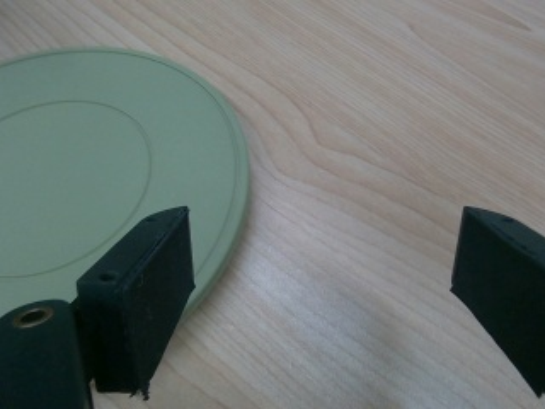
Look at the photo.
### Tell me how far into the scene the brass-coloured metal insert at (33, 317) sits, measured from the camera. (in millimetres)
64 mm

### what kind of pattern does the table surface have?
light wood grain

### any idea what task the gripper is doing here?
The task isn't clear, but the open gripper is over the table by a round green item and isn't holding anything.

### What's the camera depth reading for the point at (188, 176)? (in millimetres)
159 mm

### Give me the range from the camera to the point at (515, 385). (in millimetres)
124 mm

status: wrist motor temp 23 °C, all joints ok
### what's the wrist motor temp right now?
The wrist motor is at 23 °C.

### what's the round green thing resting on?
It's resting on a light wood-look tabletop.

